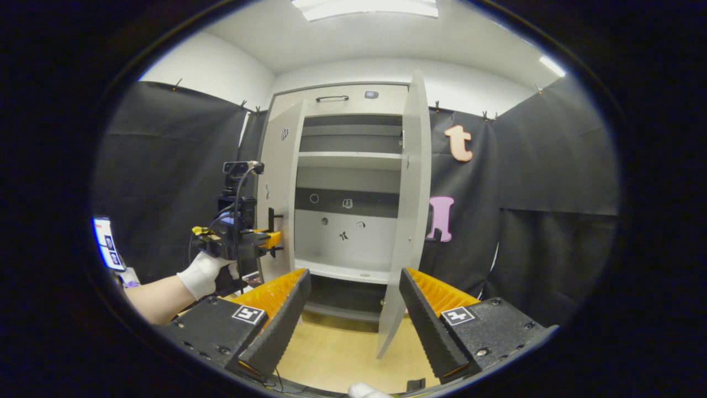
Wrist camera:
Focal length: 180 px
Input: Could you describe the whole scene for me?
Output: A tall, light-coloured cabinet with open doors and mostly empty shelves stands in a room with white walls partly covered by black sheets. On the right, an orange-pink letter t and a purple shape hang against the black material, while on the left a white-gloved hand holds a black and yellow device near the cabinet door. Two black and orange gripper jaws reach in from the bottom of the view.
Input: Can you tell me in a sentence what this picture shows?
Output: A fisheye view shows a pale cabinet with its doors open, with gripper jaws in the foreground and a gloved hand holding another device on the left.
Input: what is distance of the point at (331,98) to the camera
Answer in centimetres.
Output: 27 cm from the camera.
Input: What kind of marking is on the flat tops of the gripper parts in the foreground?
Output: Each one has a square black-and-white marker on it.
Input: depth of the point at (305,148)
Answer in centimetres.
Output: About 43 cm.
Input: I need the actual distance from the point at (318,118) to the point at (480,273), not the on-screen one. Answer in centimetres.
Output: My estimate is 70 cm.
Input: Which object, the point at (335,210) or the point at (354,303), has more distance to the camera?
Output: The point at (335,210) is more distant.
